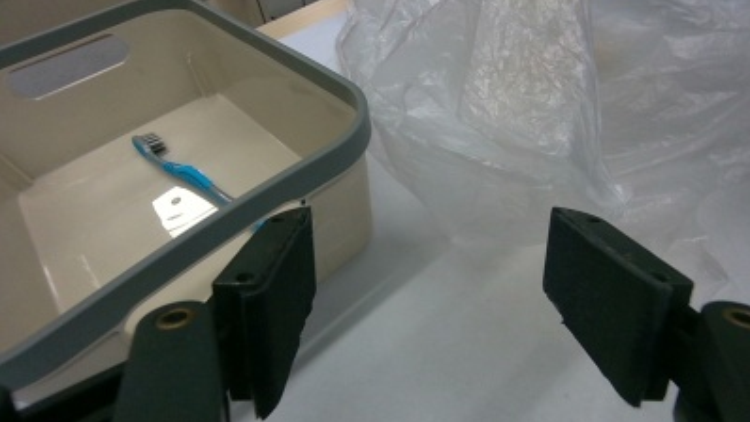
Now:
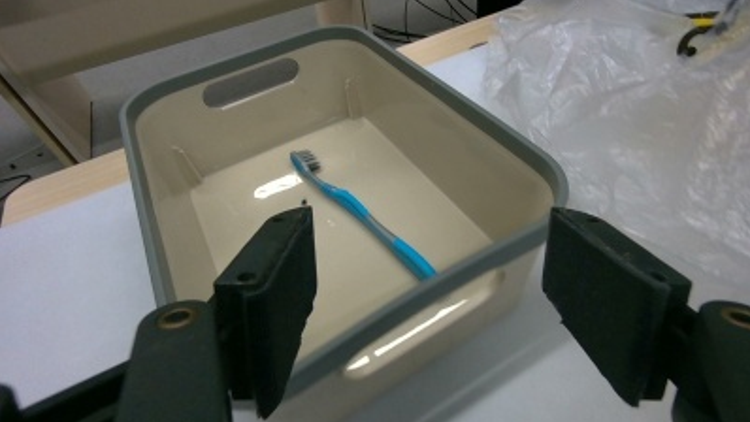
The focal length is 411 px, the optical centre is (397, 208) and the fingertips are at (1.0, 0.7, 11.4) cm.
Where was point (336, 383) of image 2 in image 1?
[121, 337]
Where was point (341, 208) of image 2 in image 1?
[187, 184]
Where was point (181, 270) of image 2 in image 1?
out of view
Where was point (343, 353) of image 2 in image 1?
[128, 300]
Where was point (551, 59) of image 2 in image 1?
[384, 4]
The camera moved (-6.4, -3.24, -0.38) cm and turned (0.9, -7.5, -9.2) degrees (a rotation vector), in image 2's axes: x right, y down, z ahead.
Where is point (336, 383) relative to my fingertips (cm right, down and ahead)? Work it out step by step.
Match in image 1: (121, 337)
Lens distortion: small
With the camera's turn undone = (121, 337) rotated by (-0.9, 7.5, 9.2) degrees = (176, 296)
Shift in x = 176 - 336 = -160 px
Pixels from centre = 176 - 397 = -221 px
Depth = (focal length * move right - pixels from centre * move ahead) / shift = (411 * (-6.4) - (-221) * (-0.38)) / (-160) = (-2630.4 - 83.98) / (-160) = -2714.38 / (-160) = 17.0 cm
Right of the camera = (x - centre x) * depth / focal length = (336 - 397) * 17.0 / 411 = -2.5 cm
Down from the camera = (y - centre y) * depth / focal length = (383 - 208) * 17.0 / 411 = 7.2 cm
From the fingertips = (right, down, depth) - fingertips = (-2.5, 7.2, 17.0) - (1.0, 0.7, 11.4) = (-3.5, 6.5, 5.6) cm
Between the fingers? no
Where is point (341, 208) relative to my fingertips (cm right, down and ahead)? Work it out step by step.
Match in image 1: (187, 184)
Lens distortion: small
With the camera's turn undone = (187, 184) rotated by (-0.9, 7.5, 9.2) degrees = (256, 164)
Shift in x = 256 - 341 = -85 px
Pixels from centre = 256 - 397 = -141 px
Depth = (focal length * move right - pixels from centre * move ahead) / shift = (411 * (-6.4) - (-141) * (-0.38)) / (-85) = (-2630.4 - 53.58) / (-85) = -2683.98 / (-85) = 31.6 cm
Right of the camera = (x - centre x) * depth / focal length = (341 - 397) * 31.6 / 411 = -4.3 cm
Down from the camera = (y - centre y) * depth / focal length = (208 - 208) * 31.6 / 411 = 0.0 cm
From the fingertips = (right, down, depth) - fingertips = (-4.3, 0.0, 31.6) - (1.0, 0.7, 11.4) = (-5.3, -0.7, 20.2) cm
Between the fingers? no
